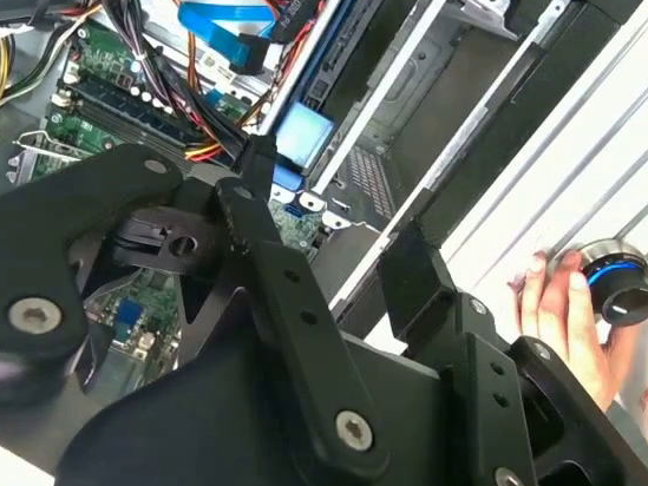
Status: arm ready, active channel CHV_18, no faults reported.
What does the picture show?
A black gripper is above an open computer case with circuit boards and cables, while a person's hand touches a round black and silver knob at the right.
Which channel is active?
The active channel is CHV_18.
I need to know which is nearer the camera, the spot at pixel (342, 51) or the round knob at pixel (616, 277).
the spot at pixel (342, 51)
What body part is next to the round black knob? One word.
Hand
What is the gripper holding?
The gripper doesn't appear to be holding anything.
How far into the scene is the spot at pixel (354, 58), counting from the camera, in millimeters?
209 mm
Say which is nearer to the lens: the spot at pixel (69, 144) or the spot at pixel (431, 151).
the spot at pixel (431, 151)
